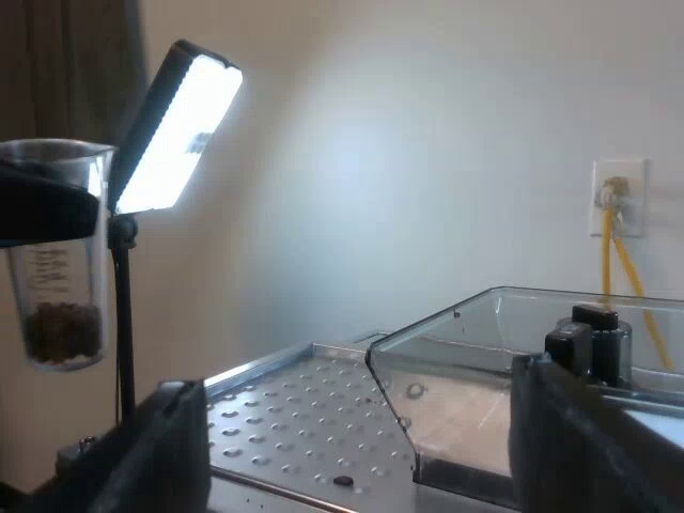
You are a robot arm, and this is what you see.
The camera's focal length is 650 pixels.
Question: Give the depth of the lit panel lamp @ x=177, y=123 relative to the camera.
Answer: ~93.1 cm

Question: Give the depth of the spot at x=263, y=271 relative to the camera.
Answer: ~149.1 cm

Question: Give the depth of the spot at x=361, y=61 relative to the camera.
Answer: ~129.9 cm

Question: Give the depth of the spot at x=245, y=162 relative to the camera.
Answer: ~148.5 cm

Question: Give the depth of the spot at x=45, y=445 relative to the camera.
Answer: ~203.8 cm

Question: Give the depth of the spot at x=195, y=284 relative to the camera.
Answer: ~162.3 cm

